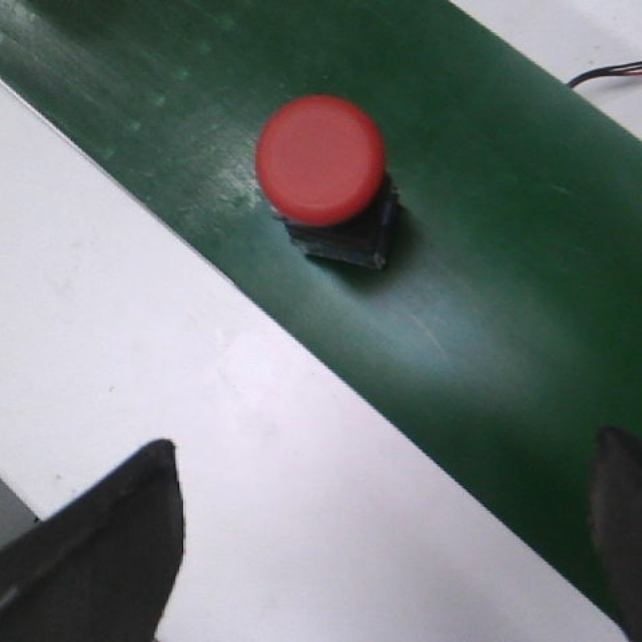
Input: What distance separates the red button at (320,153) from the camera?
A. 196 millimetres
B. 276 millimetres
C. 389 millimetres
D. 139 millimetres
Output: A
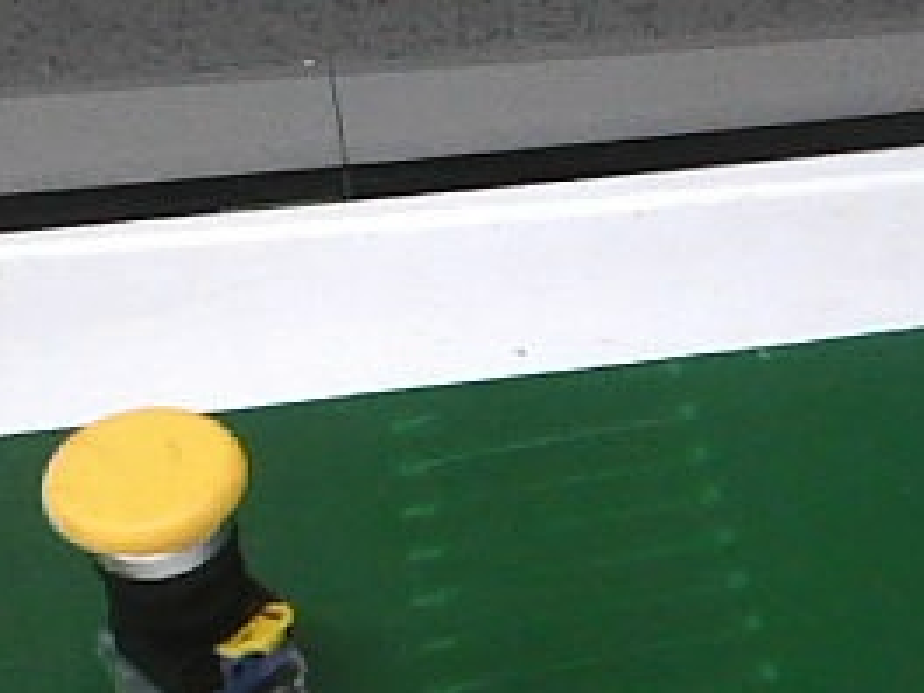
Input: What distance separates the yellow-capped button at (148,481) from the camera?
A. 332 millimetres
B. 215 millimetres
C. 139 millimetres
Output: A
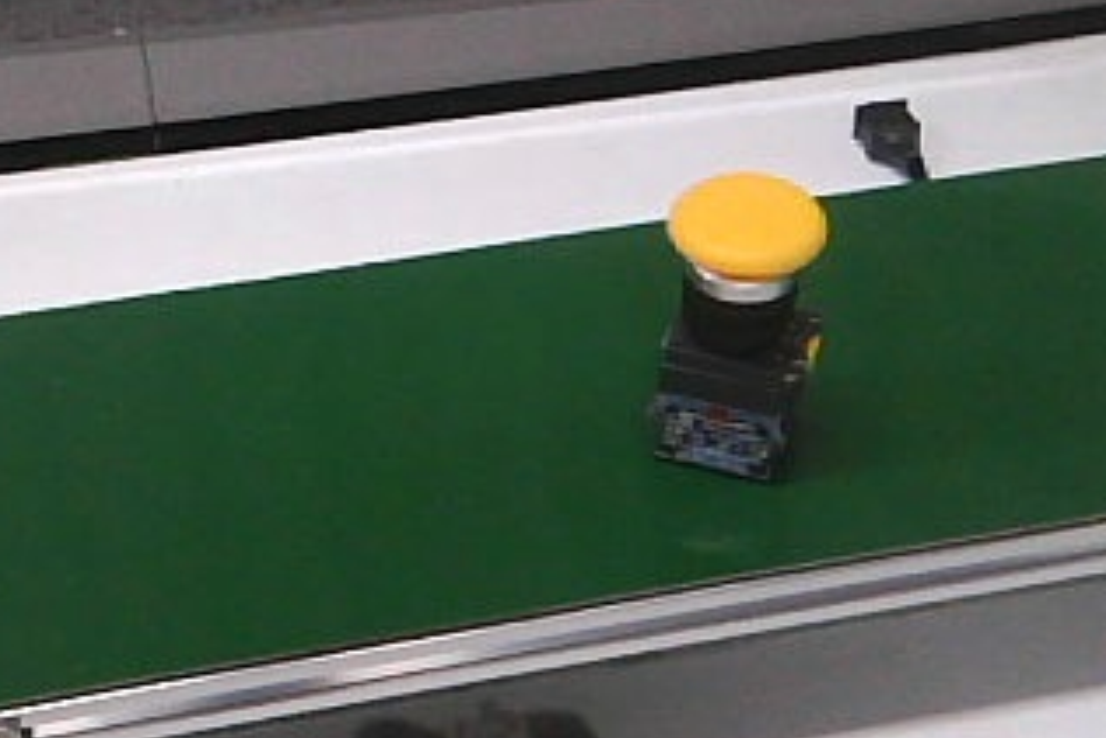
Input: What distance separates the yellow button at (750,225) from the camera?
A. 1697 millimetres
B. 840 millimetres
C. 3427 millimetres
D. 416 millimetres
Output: D
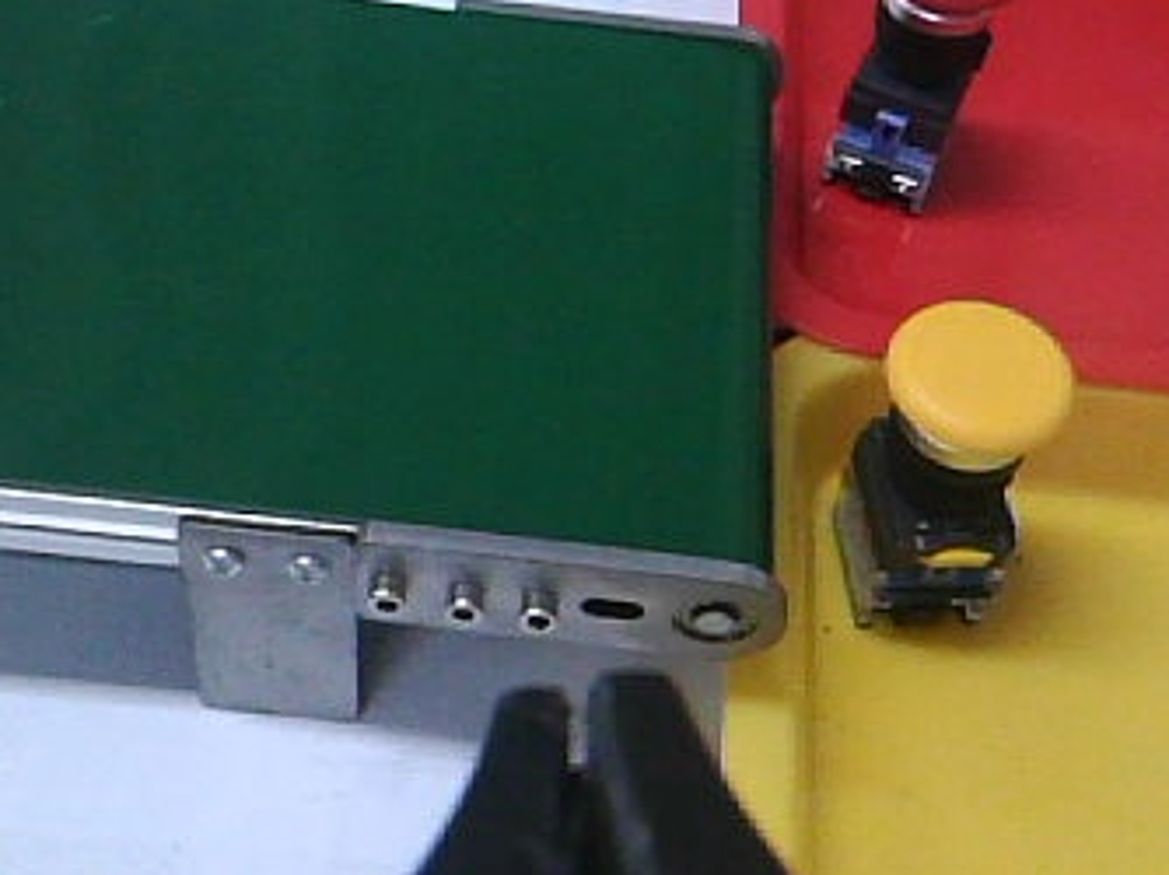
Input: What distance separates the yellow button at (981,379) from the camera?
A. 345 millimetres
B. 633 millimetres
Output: A
